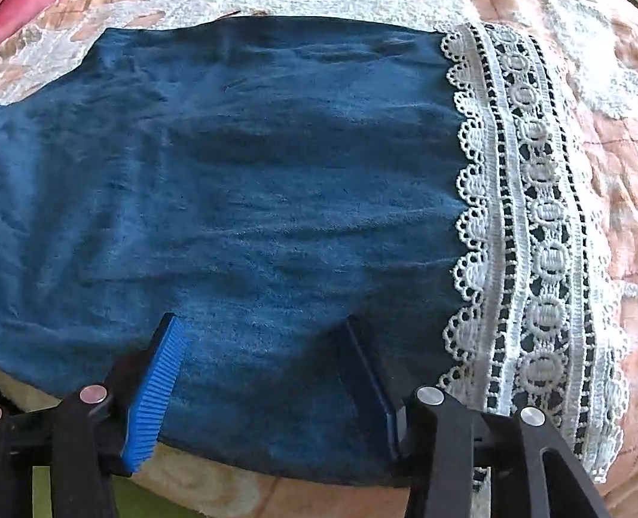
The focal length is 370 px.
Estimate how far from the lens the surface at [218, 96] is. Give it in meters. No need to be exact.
About 0.17 meters.
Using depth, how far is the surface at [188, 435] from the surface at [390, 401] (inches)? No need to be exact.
About 3 inches.
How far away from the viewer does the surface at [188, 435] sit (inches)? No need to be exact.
About 5 inches.
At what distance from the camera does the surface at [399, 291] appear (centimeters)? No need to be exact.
About 12 centimeters.
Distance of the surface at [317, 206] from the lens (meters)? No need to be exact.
About 0.14 meters.
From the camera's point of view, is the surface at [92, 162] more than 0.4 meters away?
No.
